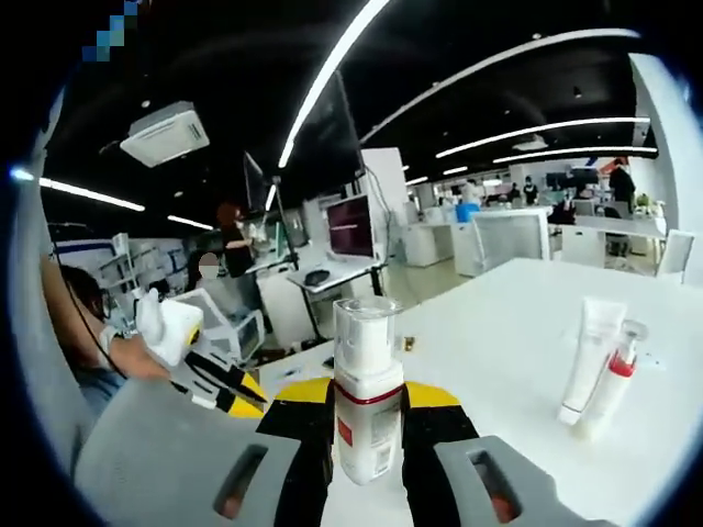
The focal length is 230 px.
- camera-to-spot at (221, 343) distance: 1.2 m
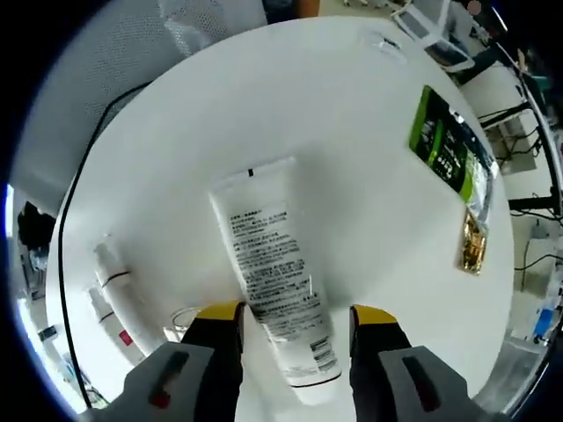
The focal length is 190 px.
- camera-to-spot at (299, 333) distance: 0.1 m
